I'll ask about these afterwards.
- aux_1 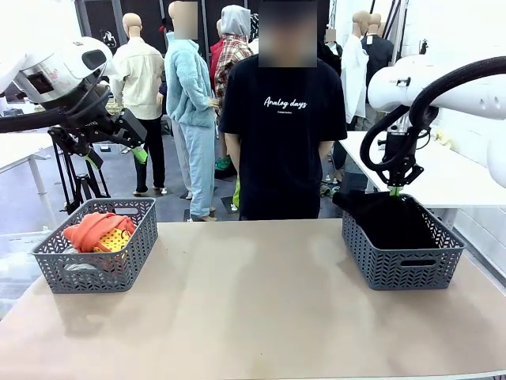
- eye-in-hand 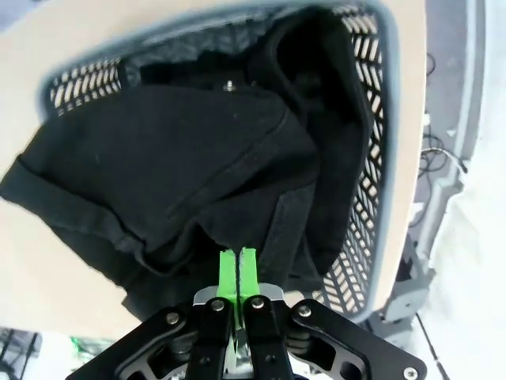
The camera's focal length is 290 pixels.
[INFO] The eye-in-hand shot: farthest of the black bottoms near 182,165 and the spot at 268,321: The black bottoms near 182,165
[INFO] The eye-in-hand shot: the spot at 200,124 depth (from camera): 0.133m
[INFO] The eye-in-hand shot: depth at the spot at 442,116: 1.216m
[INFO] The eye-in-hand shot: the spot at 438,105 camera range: 1.181m
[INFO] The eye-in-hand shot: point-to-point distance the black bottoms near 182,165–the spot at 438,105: 1.489m
